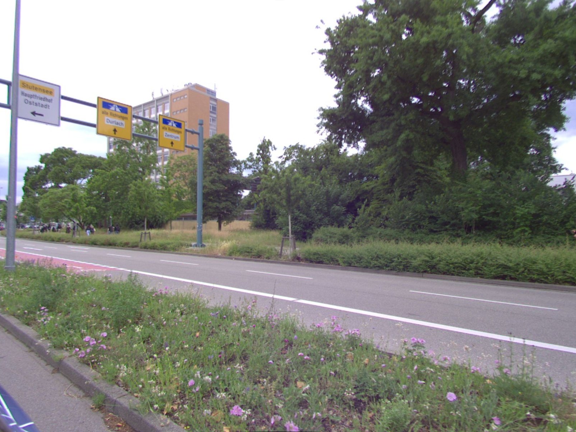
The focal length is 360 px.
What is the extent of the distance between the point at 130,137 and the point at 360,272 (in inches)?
513

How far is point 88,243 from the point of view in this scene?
100 feet

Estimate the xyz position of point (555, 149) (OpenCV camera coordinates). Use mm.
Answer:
(24661, -5997, 33550)

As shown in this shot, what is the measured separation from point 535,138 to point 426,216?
35.7 ft

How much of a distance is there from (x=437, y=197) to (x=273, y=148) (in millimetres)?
25983

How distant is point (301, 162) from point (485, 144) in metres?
13.8

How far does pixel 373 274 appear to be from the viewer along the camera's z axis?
40.6ft

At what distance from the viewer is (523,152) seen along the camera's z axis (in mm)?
22146

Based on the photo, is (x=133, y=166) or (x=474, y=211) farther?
(x=133, y=166)

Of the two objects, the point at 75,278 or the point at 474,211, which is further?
the point at 474,211

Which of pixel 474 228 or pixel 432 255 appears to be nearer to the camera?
pixel 432 255

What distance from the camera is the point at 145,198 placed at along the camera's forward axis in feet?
84.8

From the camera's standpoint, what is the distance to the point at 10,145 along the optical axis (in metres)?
9.69

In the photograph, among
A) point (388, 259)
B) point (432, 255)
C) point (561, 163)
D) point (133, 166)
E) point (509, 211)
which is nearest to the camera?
point (432, 255)

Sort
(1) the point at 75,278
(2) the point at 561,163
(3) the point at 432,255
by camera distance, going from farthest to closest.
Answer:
(2) the point at 561,163, (3) the point at 432,255, (1) the point at 75,278

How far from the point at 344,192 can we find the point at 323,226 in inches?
365

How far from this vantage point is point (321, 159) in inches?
1562

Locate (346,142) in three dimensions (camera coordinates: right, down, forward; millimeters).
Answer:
(3958, -4816, 24301)

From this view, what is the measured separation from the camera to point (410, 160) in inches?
836

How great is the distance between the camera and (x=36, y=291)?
7344mm

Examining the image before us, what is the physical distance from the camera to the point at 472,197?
18237 millimetres

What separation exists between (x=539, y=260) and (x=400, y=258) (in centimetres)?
390

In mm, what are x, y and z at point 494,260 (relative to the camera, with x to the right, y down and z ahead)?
(6111, 1273, 10724)
